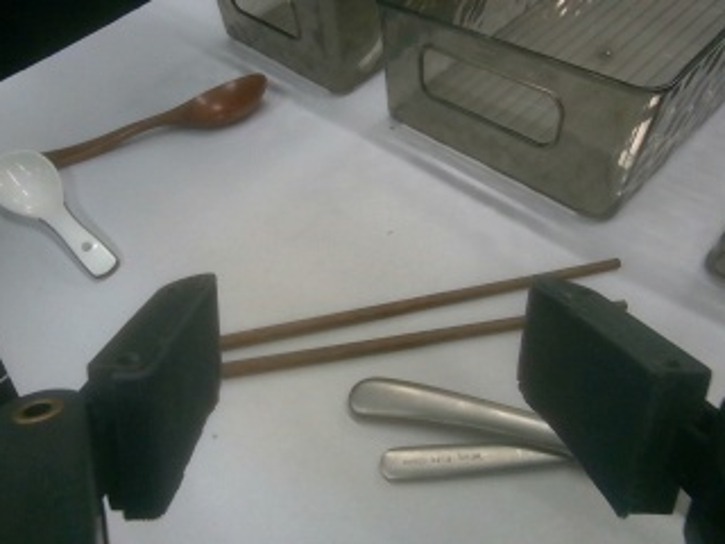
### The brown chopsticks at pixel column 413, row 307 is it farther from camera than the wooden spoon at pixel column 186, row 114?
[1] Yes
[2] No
2

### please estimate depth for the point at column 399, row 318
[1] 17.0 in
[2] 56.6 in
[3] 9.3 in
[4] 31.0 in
3

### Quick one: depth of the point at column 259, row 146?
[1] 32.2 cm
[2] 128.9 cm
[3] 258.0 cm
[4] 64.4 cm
1

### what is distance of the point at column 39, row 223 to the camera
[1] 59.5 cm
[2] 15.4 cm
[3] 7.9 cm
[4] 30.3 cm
4

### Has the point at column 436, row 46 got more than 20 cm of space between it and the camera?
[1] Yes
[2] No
1

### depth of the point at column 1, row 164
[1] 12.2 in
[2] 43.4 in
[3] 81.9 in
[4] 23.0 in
1

